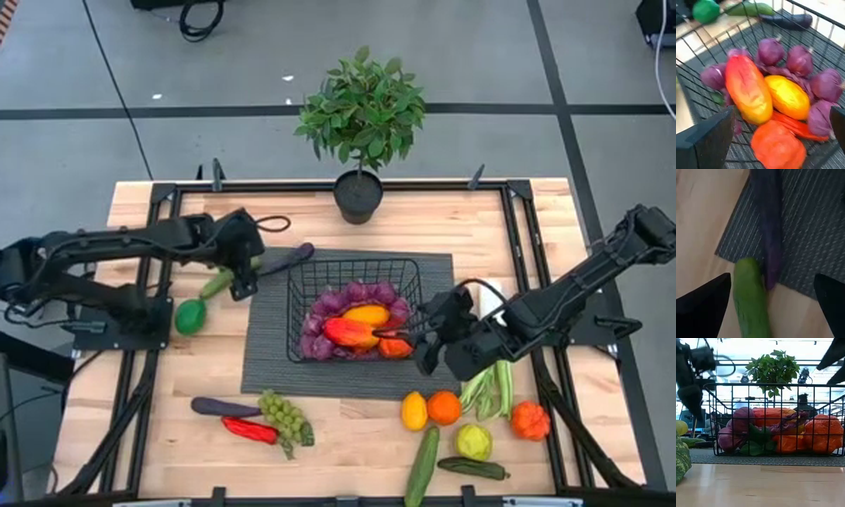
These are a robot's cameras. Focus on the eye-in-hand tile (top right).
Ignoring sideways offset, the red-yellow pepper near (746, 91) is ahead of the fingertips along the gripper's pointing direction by 103 mm.
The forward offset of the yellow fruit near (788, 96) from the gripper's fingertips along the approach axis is 120 mm.
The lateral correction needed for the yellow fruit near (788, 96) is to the right.
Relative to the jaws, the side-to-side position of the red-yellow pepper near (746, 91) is 45 mm to the left.
